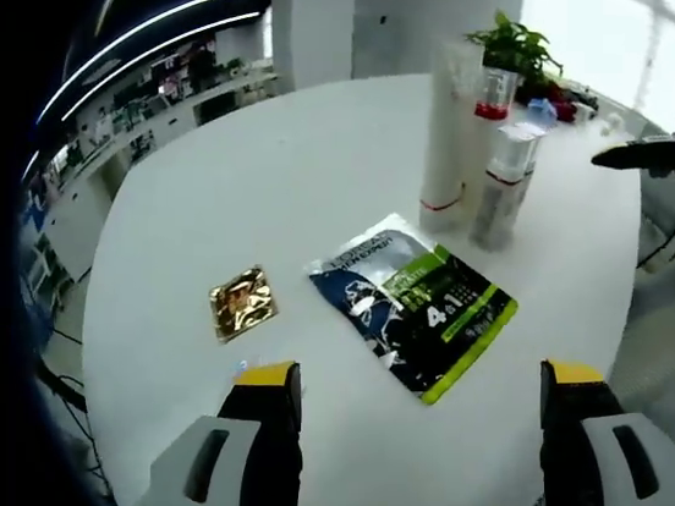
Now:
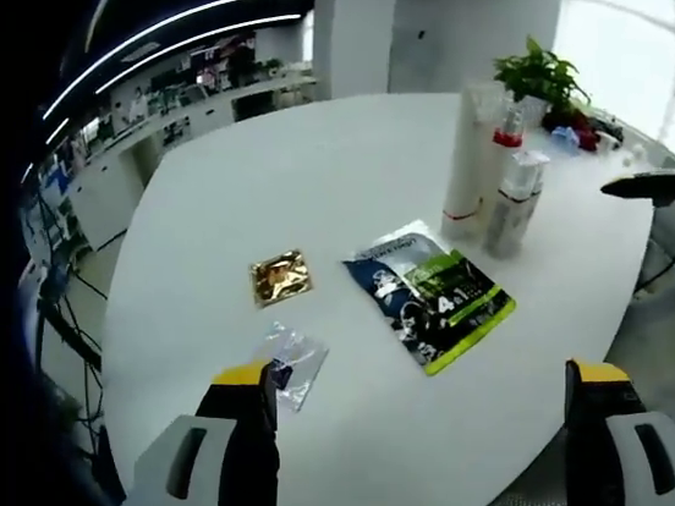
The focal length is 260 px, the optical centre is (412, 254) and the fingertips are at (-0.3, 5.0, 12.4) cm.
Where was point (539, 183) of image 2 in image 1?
[533, 162]
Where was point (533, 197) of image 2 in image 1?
[526, 177]
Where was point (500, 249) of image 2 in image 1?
[491, 240]
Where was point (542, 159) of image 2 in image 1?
[536, 132]
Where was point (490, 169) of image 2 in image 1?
[473, 148]
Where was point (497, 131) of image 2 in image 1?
[478, 103]
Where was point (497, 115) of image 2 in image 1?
[477, 85]
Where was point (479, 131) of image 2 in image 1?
[458, 104]
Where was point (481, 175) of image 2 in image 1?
[462, 156]
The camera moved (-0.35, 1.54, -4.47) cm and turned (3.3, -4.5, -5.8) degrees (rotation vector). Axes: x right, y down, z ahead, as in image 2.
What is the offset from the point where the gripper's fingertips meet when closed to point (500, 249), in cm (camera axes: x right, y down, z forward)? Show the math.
In image 1: (491, 240)
Lens distortion: small
With the camera's turn undone = (491, 240) rotated by (-3.3, 4.5, 5.8) degrees = (514, 264)
Shift in y = 264 - 249 = 15 px
Pixels from centre = 264 - 254 = 10 px
Depth = (focal length * move down - pixels from centre * move ahead) / shift = (260 * 1.54 - 10 * (-4.47)) / 15 = (400.4 - (-44.7)) / 15 = 445.1 / 15 = 29.7 cm
Right of the camera ~ 10.5 cm
Down from the camera ~ -0.6 cm
Offset = (right, down, depth) - fingertips = (10.5, -0.6, 29.7) - (-0.3, 5.0, 12.4) = (10.8, -5.6, 17.3) cm
Between the fingers? no
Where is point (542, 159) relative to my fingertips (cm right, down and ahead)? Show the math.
In image 1: (536, 132)
Lens distortion: noticeable, but triangulation still works here
With the camera's turn undone = (536, 132) rotated by (-3.3, 4.5, 5.8) degrees = (570, 159)
Shift in x = 570 - 542 = 28 px
Pixels from centre = 570 - 412 = 158 px
Depth = (focal length * move right - pixels from centre * move ahead) / shift = (260 * (-0.35) - 158 * (-4.47)) / 28 = (-91 - (-706.26)) / 28 = 615.26 / 28 = 22.0 cm
Right of the camera ~ 12.8 cm
Down from the camera ~ -9.4 cm
Offset = (right, down, depth) - fingertips = (12.8, -9.4, 22.0) - (-0.3, 5.0, 12.4) = (13.1, -14.4, 9.6) cm
Between the fingers? no
